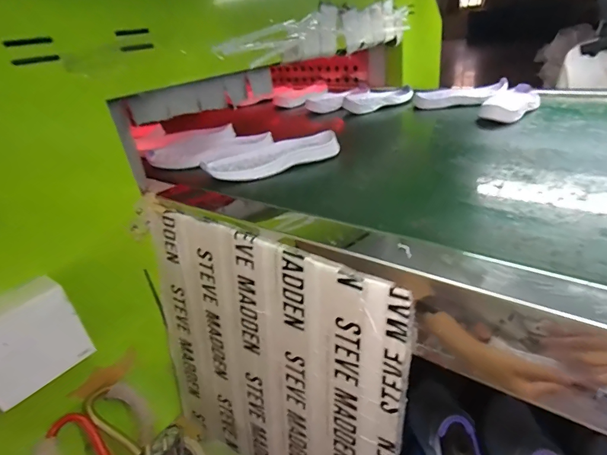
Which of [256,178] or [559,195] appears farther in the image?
[256,178]

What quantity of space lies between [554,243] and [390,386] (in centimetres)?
18.4

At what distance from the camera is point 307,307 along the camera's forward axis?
1.165 ft

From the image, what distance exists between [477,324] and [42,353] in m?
0.628

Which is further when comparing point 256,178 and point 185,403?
point 185,403

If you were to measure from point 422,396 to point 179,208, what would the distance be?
18.73 inches

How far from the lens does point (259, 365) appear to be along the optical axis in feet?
1.418

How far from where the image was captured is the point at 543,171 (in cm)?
42.8

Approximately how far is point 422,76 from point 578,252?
36.07 inches

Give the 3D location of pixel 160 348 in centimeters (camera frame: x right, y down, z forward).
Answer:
(-21.2, 18.1, 58.3)

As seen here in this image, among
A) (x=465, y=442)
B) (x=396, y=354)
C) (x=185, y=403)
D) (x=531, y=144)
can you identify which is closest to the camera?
(x=396, y=354)

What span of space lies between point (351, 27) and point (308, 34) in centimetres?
14.7

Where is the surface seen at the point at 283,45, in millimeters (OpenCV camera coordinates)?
(-31, -288, 602)

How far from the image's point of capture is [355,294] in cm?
31.5

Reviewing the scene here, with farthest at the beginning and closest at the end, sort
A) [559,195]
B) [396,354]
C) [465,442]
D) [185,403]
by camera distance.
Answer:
[185,403]
[465,442]
[559,195]
[396,354]

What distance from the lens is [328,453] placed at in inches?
15.97

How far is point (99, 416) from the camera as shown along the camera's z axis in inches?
18.93

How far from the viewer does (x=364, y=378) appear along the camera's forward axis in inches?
13.21

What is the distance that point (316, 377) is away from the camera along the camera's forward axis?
1.236 ft

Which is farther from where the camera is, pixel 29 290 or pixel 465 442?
pixel 465 442

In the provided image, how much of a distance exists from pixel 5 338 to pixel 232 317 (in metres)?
0.200

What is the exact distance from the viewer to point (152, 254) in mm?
491

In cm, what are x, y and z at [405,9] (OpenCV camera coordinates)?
(24.9, -53.0, 90.1)
